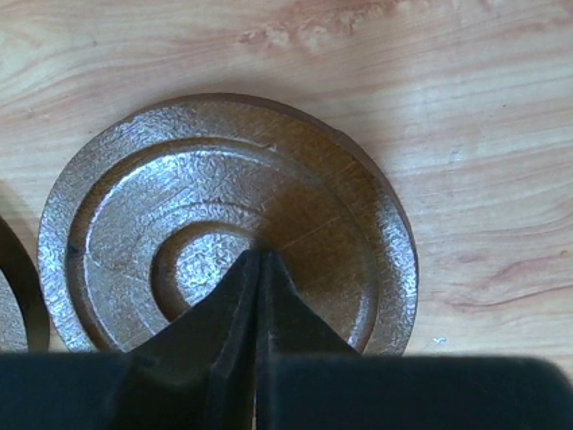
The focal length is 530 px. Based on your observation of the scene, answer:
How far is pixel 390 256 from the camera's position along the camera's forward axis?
13.9 cm

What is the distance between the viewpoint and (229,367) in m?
0.073

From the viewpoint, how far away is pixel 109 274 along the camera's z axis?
0.509 ft

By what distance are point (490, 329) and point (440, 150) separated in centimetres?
5.8

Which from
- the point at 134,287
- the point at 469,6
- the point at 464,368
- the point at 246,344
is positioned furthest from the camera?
the point at 134,287

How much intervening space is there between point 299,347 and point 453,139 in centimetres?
7.9

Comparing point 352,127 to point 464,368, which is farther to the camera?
point 352,127

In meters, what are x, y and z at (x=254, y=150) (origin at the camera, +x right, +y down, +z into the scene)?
(-0.008, -0.017, 0.134)

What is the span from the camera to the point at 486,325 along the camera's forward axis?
0.511ft

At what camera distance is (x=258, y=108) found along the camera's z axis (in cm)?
13.2

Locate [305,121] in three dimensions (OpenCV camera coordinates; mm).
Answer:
(5, -24, 133)

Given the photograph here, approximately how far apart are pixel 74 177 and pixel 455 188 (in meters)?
0.104

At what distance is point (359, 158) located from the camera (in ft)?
0.439

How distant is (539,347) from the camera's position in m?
0.157

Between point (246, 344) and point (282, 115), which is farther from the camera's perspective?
point (282, 115)

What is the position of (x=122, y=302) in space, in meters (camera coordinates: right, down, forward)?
(-0.049, 0.026, 0.158)

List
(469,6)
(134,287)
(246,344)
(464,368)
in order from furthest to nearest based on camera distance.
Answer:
(134,287) > (469,6) > (246,344) > (464,368)

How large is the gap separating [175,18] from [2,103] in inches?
2.25

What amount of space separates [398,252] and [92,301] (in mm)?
92

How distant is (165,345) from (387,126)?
0.272 ft

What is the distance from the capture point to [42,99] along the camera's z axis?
14.4cm

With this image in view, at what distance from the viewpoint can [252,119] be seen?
0.434 feet

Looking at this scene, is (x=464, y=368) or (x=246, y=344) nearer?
(x=464, y=368)
